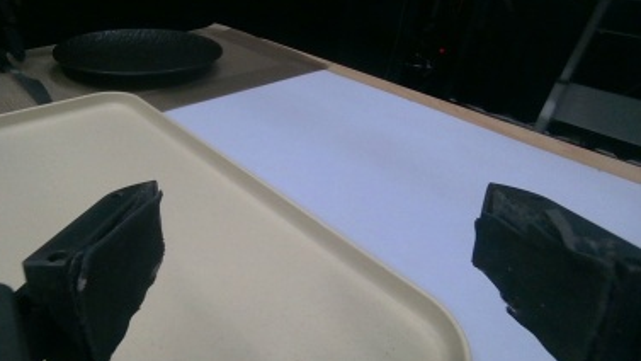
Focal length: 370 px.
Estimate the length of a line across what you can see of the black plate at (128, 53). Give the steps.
Physical span: about 20.1 cm
Edge pixels: (53, 54), (220, 54)
Apparent span = 220 - 53 = 167 px
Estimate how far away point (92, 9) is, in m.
0.57
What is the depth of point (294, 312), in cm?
19.0
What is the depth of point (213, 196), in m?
0.26
